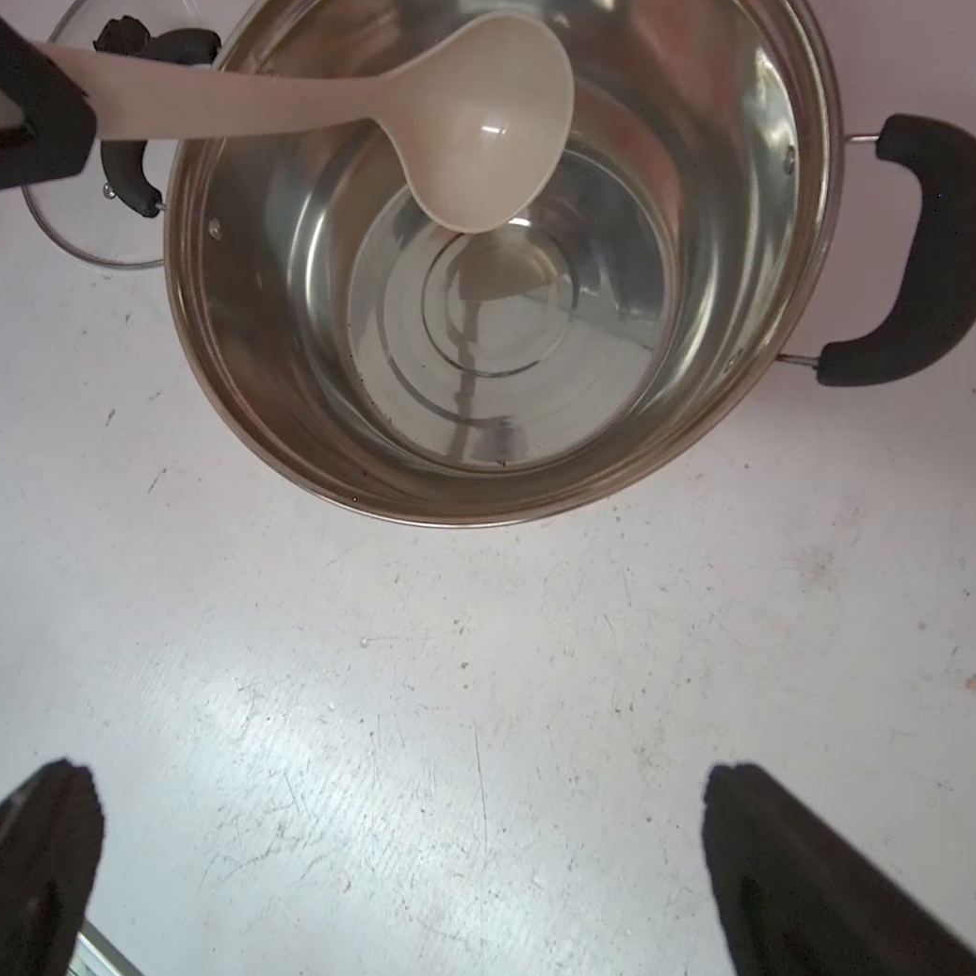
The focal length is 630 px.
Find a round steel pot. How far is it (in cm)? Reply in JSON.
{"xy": [452, 378], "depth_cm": 36.1}
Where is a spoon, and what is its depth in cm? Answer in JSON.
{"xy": [471, 110], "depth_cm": 30.4}
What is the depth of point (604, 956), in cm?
29.0
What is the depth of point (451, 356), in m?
0.364
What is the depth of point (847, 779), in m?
0.277
